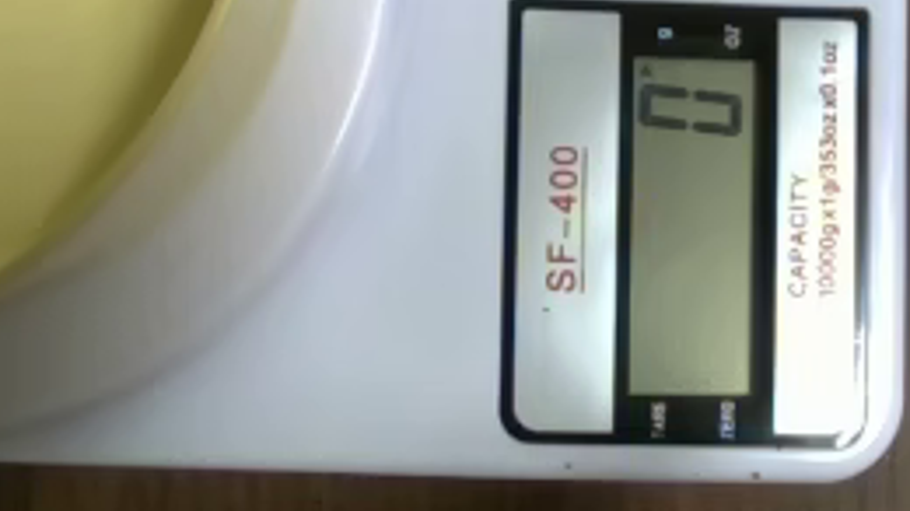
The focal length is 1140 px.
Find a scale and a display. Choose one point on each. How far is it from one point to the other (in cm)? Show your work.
Scale: pixel (526, 257), depth ≈ 17.4 cm
Display: pixel (691, 92), depth ≈ 17.6 cm
Difference across the image ≈ 3.6 cm
Depth difference = 17.6 − 17.4 = 0.2 cm
Total distance = √(difference across the image² + depth difference²) = √(3.6² + 0.2²) = 3.6 cm
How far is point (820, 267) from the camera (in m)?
0.175
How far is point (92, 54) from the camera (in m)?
0.149
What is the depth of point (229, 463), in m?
0.176
